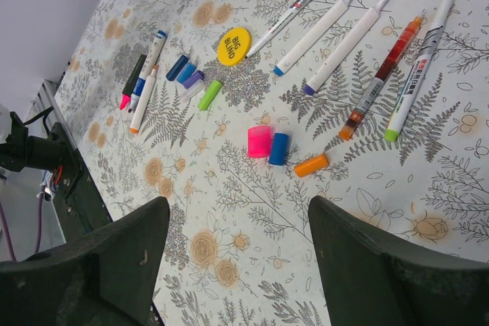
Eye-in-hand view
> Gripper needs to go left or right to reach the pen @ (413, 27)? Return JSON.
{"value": "right"}
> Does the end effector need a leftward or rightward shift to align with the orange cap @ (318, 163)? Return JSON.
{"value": "right"}
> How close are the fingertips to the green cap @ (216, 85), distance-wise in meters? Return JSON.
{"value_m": 0.25}
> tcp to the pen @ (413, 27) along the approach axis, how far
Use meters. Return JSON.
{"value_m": 0.16}
